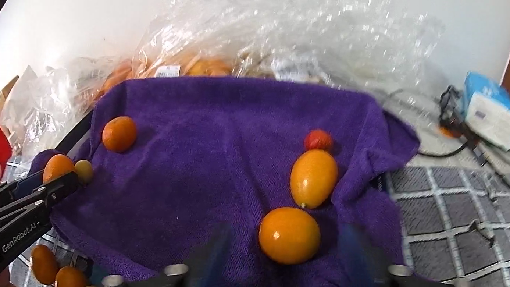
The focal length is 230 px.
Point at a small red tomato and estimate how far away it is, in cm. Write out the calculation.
Location: (318, 140)
Opposite edges: (304, 139), (333, 141)
Size in pixels = sqrt((333 - 304)^2 + (141 - 139)^2) = 29 px
Actual size: about 2.3 cm
Depth = focal length * actual size / size in pixels = 230 * 2.3 / 29 = 18.2 cm
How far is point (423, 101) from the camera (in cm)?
25.9
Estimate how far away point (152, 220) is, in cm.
14.1
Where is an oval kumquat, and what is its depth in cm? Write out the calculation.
Location: (313, 177)
Opposite edges: (291, 173), (335, 184)
Size in pixels = sqrt((335 - 291)^2 + (184 - 173)^2) = 45 px
Actual size: about 3.0 cm
Depth = focal length * actual size / size in pixels = 230 * 3.0 / 45 = 15.3 cm
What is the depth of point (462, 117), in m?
0.222
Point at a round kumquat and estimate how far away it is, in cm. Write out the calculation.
Location: (289, 235)
Opposite edges: (258, 235), (320, 235)
Size in pixels = 320 - 258 = 62 px
Actual size: about 3.3 cm
Depth = focal length * actual size / size in pixels = 230 * 3.3 / 62 = 12.2 cm
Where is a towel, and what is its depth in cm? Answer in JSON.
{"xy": [209, 174], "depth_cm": 17.2}
